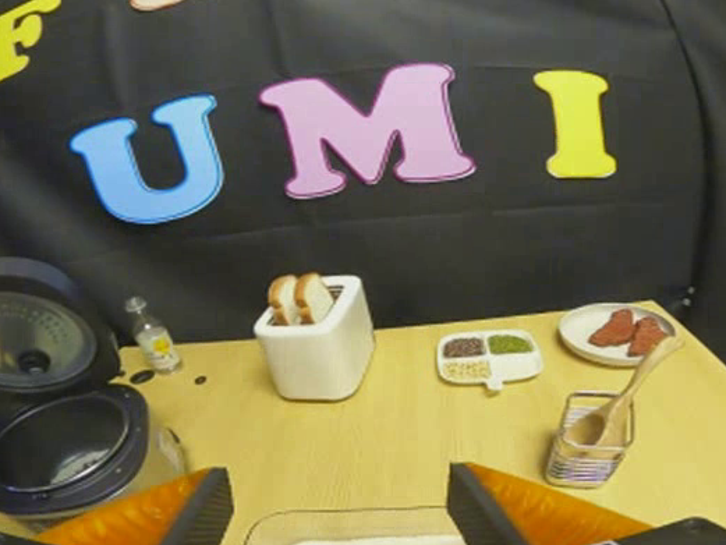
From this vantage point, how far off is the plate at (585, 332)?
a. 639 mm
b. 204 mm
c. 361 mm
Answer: a
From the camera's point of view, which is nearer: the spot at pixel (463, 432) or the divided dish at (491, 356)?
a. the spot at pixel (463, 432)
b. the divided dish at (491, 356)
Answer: a
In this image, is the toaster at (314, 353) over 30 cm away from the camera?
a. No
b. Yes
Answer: b
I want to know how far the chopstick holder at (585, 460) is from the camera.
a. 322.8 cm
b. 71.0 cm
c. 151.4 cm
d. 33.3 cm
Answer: d
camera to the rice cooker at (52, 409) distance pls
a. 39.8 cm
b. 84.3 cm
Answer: a
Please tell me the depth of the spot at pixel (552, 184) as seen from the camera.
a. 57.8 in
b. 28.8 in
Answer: b
